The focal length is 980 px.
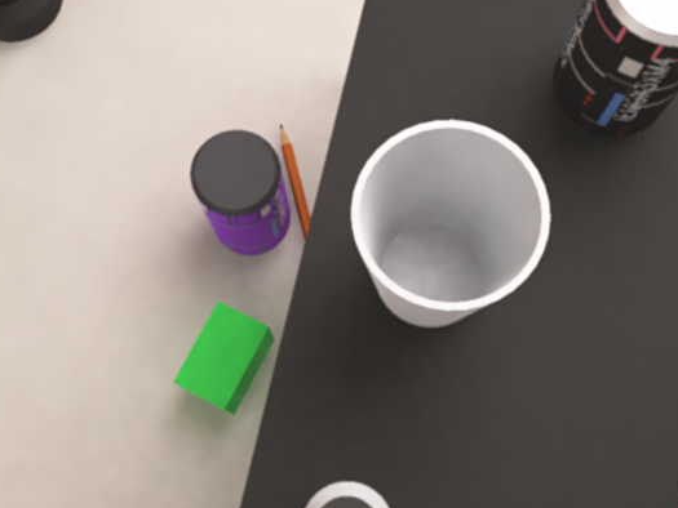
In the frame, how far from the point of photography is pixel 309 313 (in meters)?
0.537

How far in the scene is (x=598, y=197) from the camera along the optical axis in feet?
1.811

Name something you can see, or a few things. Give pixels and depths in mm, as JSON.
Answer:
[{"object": "can", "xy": [242, 191], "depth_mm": 702}, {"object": "pencil", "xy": [295, 182], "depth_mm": 822}, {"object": "cup", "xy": [448, 221], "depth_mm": 537}]

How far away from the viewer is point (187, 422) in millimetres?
782

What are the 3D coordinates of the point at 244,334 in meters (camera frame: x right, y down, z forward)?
(-0.071, 0.061, 0.740)

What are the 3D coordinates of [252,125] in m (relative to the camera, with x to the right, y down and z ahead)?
(-0.074, -0.110, 0.844)

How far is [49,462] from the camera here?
2.545ft

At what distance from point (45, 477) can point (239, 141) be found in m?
0.312

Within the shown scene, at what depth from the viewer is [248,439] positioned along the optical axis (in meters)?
0.778

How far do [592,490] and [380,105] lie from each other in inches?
9.59

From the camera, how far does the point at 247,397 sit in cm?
78.6

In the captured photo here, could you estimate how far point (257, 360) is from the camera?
0.765 metres

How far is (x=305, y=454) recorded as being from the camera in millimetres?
519

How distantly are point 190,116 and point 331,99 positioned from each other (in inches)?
4.80
